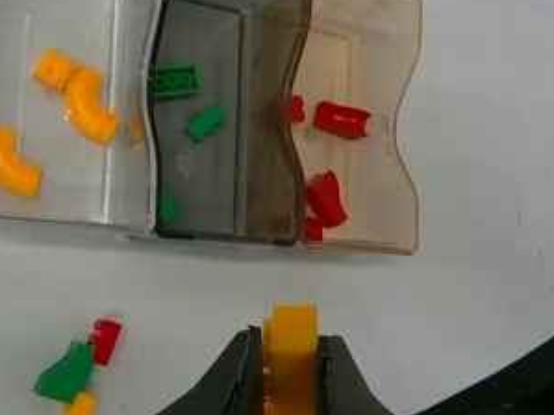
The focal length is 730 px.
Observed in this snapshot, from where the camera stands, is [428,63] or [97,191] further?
[428,63]

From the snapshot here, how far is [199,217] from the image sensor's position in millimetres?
434

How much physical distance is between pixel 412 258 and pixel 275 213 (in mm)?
136

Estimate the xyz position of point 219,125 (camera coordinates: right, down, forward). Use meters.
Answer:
(-0.034, -0.049, 0.447)

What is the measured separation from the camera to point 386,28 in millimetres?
476

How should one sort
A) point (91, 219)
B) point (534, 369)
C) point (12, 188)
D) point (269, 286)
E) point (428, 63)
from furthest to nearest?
point (428, 63), point (269, 286), point (91, 219), point (12, 188), point (534, 369)

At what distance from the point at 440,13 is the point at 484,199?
0.141 metres

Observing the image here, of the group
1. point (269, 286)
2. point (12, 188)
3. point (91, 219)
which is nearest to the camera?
point (12, 188)

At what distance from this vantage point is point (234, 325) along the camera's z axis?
43.9 centimetres

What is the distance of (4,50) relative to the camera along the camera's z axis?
0.396m

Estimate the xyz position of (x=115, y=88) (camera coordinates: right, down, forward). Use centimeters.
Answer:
(-9.0, -6.6, 41.8)

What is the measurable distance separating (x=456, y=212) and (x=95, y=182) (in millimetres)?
262

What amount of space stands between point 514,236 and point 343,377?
47.5 centimetres

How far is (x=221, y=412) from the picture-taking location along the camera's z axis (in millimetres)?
97

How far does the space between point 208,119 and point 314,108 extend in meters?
0.080

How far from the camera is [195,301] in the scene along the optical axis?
1.408 feet

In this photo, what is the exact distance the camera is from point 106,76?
1.369ft

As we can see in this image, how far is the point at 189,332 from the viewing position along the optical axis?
425 millimetres

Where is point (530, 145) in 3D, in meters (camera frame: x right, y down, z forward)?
(0.203, -0.049, 0.573)

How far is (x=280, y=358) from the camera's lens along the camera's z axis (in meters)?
0.142

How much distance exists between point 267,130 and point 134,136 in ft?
0.258

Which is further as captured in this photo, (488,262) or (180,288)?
(488,262)

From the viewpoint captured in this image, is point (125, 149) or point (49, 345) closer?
point (49, 345)
